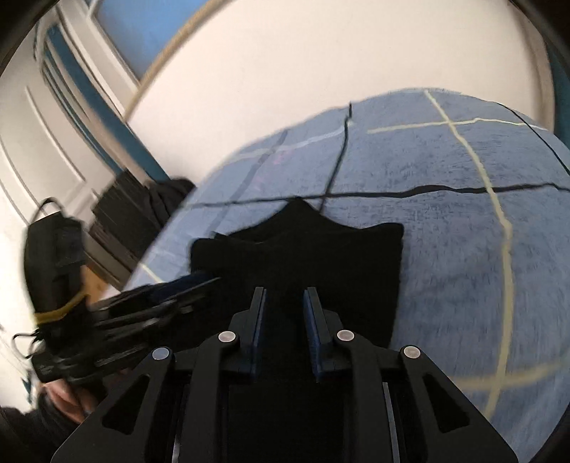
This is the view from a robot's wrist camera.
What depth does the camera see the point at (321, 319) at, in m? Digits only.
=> 0.090
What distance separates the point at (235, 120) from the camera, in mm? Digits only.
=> 682
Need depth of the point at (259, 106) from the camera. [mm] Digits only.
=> 604
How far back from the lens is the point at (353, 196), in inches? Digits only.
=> 7.9
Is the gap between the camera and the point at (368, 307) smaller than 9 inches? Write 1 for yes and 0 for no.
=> 1
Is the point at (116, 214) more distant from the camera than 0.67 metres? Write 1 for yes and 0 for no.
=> 1
